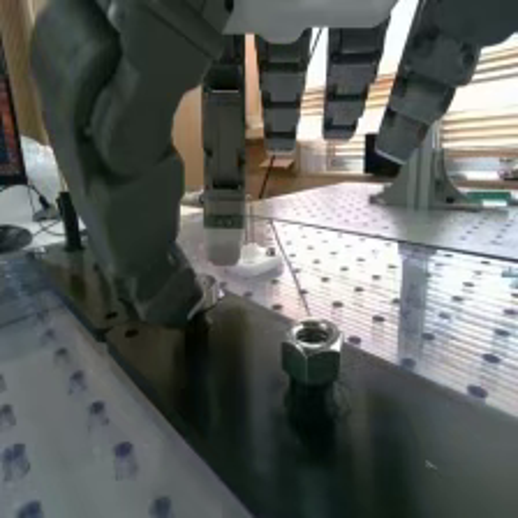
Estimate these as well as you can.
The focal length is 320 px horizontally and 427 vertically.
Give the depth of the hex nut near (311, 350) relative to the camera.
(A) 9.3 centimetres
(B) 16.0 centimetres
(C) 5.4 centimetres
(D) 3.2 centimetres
(A)
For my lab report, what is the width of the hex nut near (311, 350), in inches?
0.7 inches.
